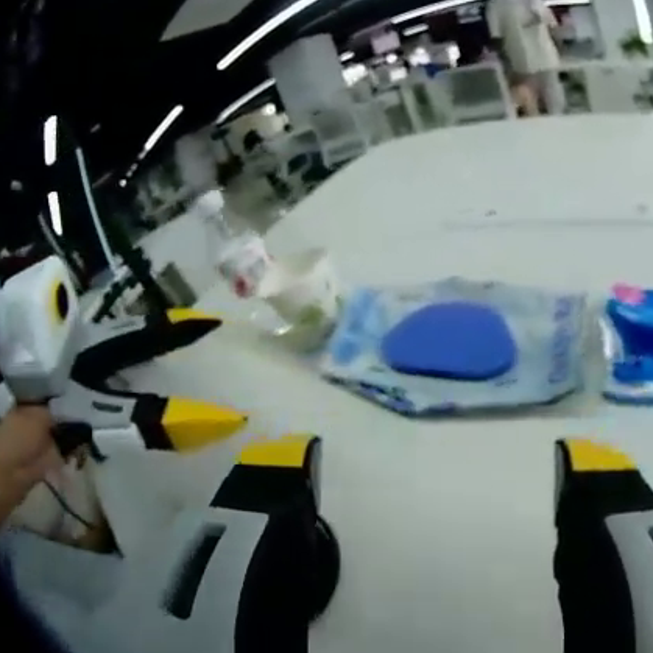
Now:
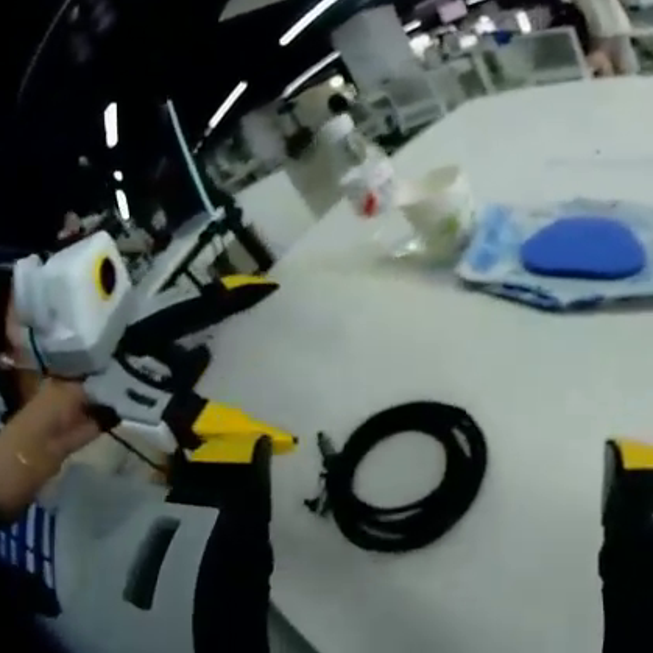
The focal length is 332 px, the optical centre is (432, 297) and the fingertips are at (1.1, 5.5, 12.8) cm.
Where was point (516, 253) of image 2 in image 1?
[378, 346]
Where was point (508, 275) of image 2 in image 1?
[368, 371]
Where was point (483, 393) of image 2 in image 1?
[337, 499]
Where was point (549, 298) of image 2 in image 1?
[404, 402]
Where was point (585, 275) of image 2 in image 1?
[446, 375]
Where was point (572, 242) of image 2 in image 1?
[437, 334]
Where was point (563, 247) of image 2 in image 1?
[426, 340]
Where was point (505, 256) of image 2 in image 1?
[368, 348]
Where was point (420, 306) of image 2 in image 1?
[287, 396]
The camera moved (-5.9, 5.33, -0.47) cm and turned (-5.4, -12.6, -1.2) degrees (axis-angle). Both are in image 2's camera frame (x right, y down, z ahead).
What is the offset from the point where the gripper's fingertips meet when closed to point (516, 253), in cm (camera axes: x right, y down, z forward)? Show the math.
Same point in image 1: (378, 346)
Lens distortion: small
Without the rotation = (378, 346) rotated by (5.4, 12.6, 1.2) degrees = (451, 314)
Parallax in x = 451 − 516 = -65 px
Pixels from centre = 451 − 432 = 19 px
Depth = (focal length × move right − pixels from centre × move ahead) ÷ parallax = (332 × (-5.9) − 19 × (-0.47)) ÷ (-65) = (-1958.8 − (-8.93)) ÷ (-65) = -1949.87 ÷ (-65) = 30.0 cm
Right of the camera ≈ 7.8 cm
Down from the camera ≈ -4.1 cm
From the fingertips = (right, down, depth) − fingertips = (7.8, -4.1, 30.0) − (1.1, 5.5, 12.8) = (6.7, -9.6, 17.2) cm
Between the fingers? no
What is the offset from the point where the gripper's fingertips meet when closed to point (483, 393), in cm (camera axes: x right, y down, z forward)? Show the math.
Same point in image 1: (337, 499)
Lens distortion: too large to triangulate
Estimated depth ≈ 21.6 cm
Right of the camera ≈ 3.5 cm
Down from the camera ≈ 6.5 cm
From the fingertips = (right, down, depth) − fingertips = (3.5, 6.5, 21.6) − (1.1, 5.5, 12.8) = (2.4, 1.0, 8.8) cm
Between the fingers? no
